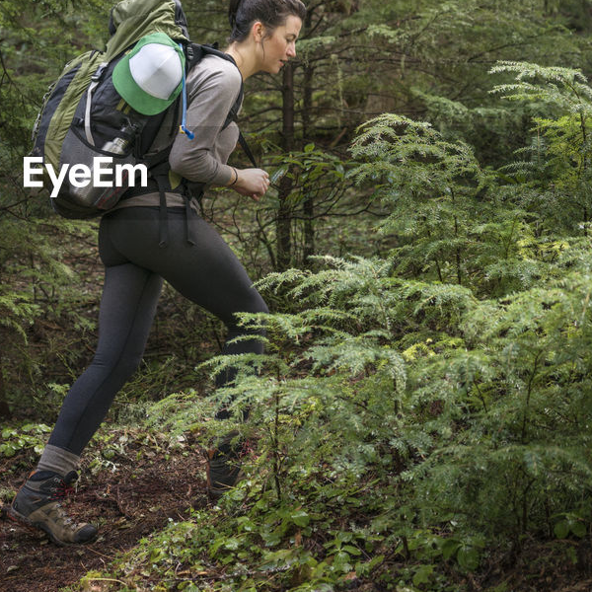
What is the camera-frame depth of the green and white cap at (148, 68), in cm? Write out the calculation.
Edge pixels: (125, 101), (181, 46)
Physical size across the line of sight ≈ 32.9 cm
Size in pixels = √((181 - 125)² + (101 - 46)²) = 78 px
Focal length ≈ 870 px
Depth = focal length · physical size / size in pixels = 870 · 32.9 / 78 = 367.0 cm
